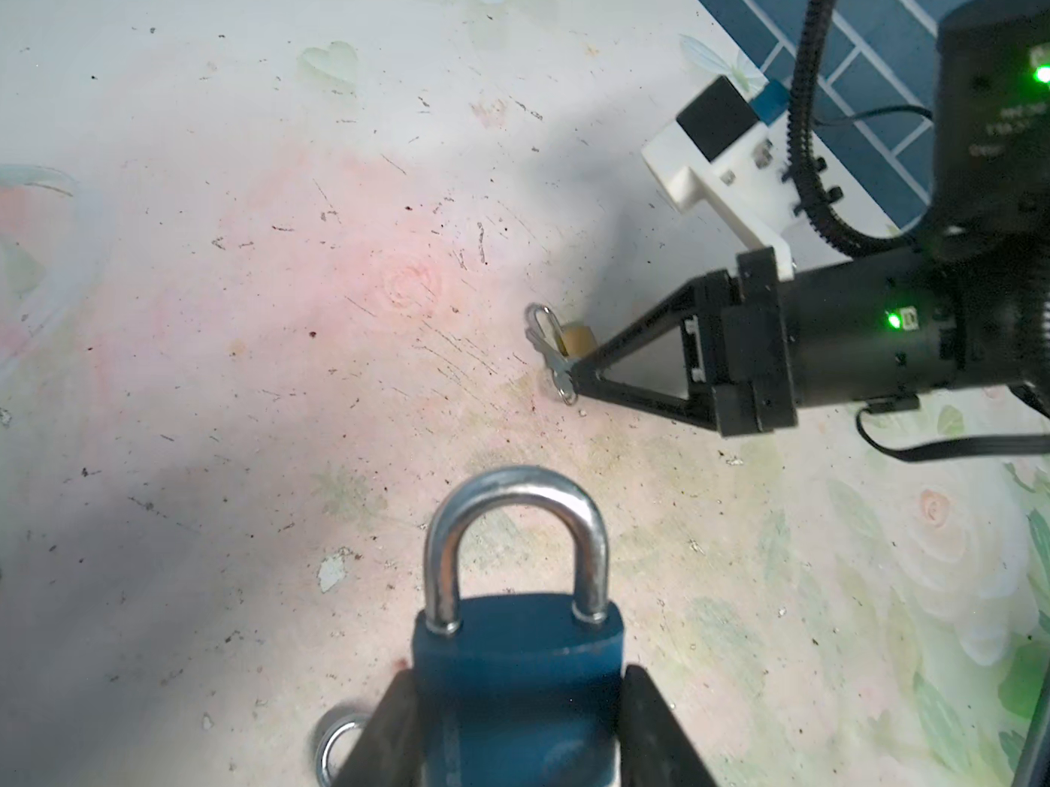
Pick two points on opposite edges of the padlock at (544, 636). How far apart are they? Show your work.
Physical span ≈ 3.6 cm
Opposite edges: (413, 636), (622, 636)
Span in the image = 622 - 413 = 209 px
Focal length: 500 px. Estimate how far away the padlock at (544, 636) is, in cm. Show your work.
Depth = focal length × physical span / span in the image = 500 × 3.6 / 209 = 8.6 cm
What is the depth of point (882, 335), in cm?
19.3
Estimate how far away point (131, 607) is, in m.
0.188
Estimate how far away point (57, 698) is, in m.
0.172
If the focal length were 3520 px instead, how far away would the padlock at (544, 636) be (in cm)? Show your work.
Depth = focal length × physical span / span in the image = 3520 × 3.6 / 209 = 60.6 cm
